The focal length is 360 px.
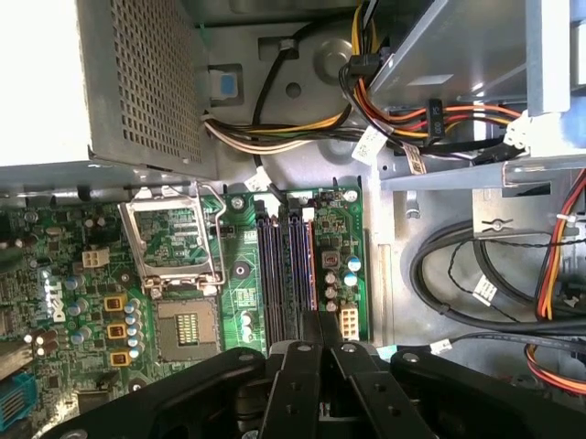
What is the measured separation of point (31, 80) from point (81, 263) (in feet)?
0.545

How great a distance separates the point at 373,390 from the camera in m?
0.089

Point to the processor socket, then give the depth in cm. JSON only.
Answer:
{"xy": [189, 324], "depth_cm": 23.5}

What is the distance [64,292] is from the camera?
0.232 metres

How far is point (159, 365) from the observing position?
23.7 cm

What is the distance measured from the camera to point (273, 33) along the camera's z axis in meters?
0.229

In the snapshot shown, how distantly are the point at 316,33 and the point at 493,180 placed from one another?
0.174 m

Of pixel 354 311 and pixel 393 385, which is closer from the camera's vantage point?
pixel 393 385

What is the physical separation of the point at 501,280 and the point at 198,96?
20.6 centimetres

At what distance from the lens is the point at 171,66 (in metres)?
0.155

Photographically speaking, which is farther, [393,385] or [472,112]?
[472,112]

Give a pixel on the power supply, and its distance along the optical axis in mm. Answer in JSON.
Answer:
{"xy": [146, 82], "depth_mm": 125}

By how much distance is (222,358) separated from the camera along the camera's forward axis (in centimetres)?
11.0

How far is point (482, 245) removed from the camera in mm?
217

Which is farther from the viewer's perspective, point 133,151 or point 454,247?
point 454,247

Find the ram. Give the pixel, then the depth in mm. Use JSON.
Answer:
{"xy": [311, 264], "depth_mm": 201}

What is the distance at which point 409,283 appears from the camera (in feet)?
0.817

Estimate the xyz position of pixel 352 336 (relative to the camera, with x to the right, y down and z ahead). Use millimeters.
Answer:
(36, 70, 226)

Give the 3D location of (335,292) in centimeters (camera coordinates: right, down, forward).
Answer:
(2.6, 4.2, 22.2)

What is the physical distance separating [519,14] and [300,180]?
0.149m

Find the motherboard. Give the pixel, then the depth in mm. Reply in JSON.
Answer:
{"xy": [243, 224], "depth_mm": 230}
